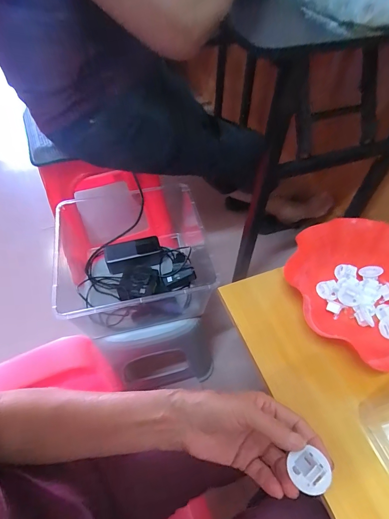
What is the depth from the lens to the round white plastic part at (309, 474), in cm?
24.1
